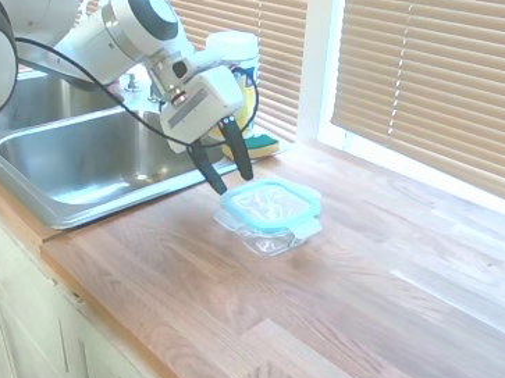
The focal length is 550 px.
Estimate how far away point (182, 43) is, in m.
0.849
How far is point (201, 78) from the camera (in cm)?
80.0
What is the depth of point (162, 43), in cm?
78.9
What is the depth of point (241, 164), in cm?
83.1
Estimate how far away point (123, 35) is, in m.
0.762
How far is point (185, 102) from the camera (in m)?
0.869
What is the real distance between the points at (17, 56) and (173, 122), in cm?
31.1
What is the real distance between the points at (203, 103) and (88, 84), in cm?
17.3
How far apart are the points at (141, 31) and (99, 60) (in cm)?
7.7
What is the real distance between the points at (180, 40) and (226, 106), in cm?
14.1
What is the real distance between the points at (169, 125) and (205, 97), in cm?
13.0
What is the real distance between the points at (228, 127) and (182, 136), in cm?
11.5
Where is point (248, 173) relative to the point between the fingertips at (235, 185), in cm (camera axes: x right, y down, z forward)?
1.7, -1.7, -4.3
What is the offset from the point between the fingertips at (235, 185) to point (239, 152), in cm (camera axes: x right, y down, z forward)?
0.4, -4.9, -4.8
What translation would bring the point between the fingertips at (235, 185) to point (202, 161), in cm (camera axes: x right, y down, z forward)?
-5.4, -4.0, 3.0
